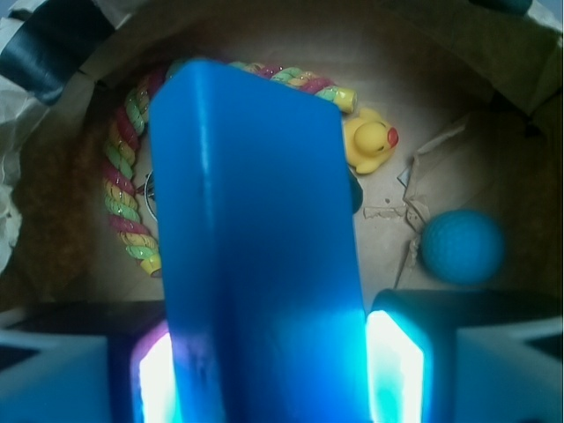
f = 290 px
Where would you grab the blue ball, its left or right side, to pull it in toward the middle of the image?
Answer:
Left
With columns numbered from the left edge, is the column shift that would bring the blue ball to the centre negative or positive?
Answer:
Negative
A person stands in front of the camera, facing it. Which of their hands, left or right, is farther from the yellow duck?
Answer:
Right
